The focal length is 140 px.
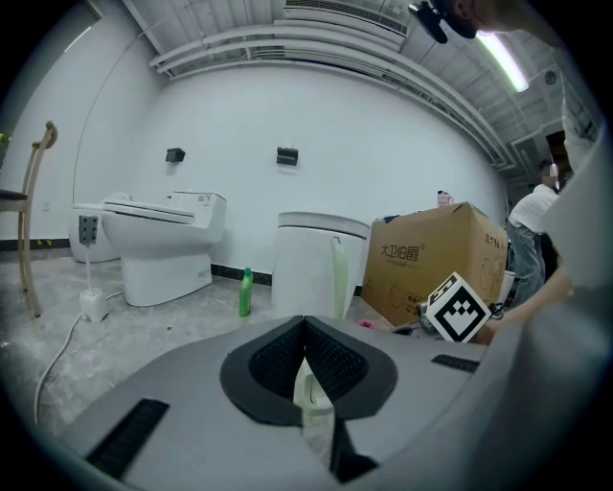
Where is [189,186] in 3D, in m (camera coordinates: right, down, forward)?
(-1.034, -0.551, 1.051)

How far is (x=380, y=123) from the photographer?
1126mm

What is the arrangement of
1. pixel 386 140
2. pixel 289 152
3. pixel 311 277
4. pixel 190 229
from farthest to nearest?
pixel 386 140, pixel 289 152, pixel 190 229, pixel 311 277

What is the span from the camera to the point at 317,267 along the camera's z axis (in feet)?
1.28

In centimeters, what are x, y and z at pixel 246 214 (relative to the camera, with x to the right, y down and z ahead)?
(-45.7, -26.6, 110.2)

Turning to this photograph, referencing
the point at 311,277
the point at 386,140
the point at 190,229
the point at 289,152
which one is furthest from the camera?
the point at 386,140

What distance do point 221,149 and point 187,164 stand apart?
37.6 cm

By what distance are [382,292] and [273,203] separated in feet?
3.44

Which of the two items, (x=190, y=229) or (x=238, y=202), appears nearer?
(x=190, y=229)

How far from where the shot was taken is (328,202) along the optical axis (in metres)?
1.14

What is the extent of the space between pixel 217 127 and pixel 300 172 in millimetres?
964

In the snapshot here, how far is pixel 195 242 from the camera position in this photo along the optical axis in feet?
2.26

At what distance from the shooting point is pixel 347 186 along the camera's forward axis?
1140mm

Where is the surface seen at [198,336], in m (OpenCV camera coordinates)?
(-0.382, 0.324, 0.411)

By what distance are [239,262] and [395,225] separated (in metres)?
1.17

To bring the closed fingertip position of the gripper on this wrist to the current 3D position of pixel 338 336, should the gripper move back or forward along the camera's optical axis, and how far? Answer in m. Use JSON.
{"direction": "back", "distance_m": 0.032}

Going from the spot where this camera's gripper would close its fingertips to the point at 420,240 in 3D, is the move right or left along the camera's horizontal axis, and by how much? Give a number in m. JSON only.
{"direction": "right", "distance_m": 0.590}

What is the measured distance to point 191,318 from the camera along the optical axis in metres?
0.49

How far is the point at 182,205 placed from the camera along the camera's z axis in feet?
2.49

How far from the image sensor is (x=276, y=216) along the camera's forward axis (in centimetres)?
111.8

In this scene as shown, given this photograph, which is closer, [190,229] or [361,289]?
[190,229]

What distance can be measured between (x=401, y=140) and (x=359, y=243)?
1.58 metres

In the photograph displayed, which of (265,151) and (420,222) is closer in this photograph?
(420,222)

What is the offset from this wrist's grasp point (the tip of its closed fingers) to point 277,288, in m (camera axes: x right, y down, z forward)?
(-0.095, 0.081, 0.352)

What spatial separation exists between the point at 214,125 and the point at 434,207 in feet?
7.88

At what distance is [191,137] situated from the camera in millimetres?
1015

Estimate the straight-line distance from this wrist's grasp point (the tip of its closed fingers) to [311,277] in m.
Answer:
0.29
